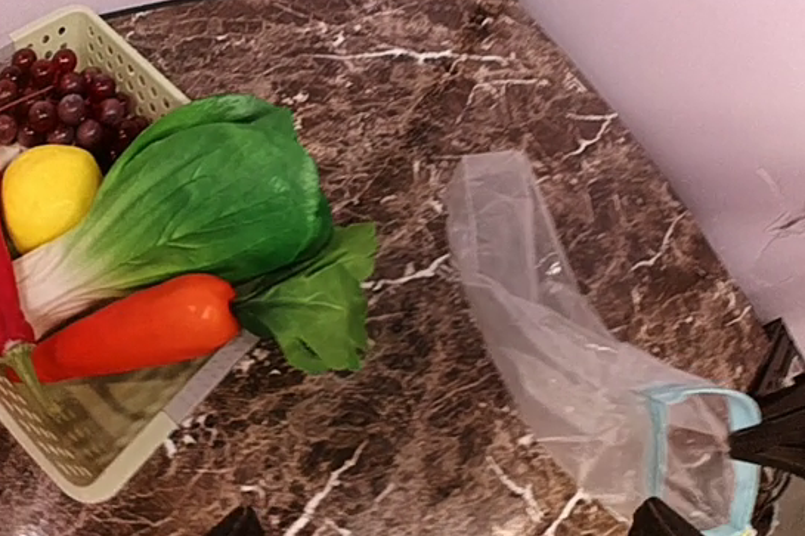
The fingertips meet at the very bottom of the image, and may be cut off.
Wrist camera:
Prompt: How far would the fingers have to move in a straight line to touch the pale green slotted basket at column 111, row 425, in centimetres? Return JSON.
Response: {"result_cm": 27}

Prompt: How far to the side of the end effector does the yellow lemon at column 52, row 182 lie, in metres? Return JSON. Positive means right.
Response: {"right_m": -0.23}

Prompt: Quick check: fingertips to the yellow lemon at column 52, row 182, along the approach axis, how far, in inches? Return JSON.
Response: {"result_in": 7}

